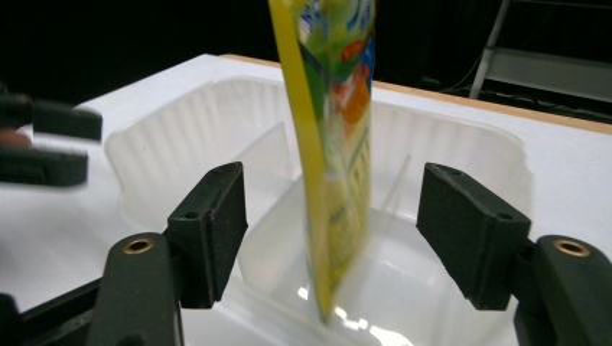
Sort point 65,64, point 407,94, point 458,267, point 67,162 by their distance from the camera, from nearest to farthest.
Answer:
point 458,267 < point 67,162 < point 407,94 < point 65,64

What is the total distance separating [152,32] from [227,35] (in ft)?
1.154

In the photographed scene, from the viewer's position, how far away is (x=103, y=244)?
248 mm

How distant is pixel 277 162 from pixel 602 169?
1.023 ft

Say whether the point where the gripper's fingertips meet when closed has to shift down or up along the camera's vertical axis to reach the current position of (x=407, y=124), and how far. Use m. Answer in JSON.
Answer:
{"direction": "up", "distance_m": 0.040}

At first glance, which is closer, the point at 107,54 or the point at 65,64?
the point at 65,64

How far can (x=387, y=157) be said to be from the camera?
23.8 cm

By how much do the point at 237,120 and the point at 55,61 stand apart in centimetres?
104.8

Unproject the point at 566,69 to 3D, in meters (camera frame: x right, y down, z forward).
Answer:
(1.109, -0.437, 1.322)

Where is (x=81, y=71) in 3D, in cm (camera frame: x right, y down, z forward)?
(-75.5, -34.2, 104.9)

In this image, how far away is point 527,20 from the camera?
141.8 centimetres

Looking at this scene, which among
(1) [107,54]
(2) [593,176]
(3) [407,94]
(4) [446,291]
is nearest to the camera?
(4) [446,291]

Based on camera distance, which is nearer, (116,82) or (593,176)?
(593,176)

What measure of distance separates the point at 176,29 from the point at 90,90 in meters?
0.440

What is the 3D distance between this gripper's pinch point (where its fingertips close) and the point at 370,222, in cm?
15.6

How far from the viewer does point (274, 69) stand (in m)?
0.519

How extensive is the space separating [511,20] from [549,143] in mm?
1464

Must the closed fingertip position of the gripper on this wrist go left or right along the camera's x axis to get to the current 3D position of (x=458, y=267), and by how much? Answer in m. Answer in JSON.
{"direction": "right", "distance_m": 0.032}

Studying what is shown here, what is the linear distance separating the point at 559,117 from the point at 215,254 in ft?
1.629

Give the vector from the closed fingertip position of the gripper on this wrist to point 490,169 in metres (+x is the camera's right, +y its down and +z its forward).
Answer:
(0.107, -0.009, 0.083)

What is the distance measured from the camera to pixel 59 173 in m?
0.169

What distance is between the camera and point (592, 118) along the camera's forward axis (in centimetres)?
161.8

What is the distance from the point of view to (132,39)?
116.6cm

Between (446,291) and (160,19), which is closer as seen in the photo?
(446,291)

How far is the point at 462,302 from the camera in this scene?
0.203 m

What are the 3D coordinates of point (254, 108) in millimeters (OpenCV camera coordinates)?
(-44, -56, 275)

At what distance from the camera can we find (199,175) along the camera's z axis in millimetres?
266
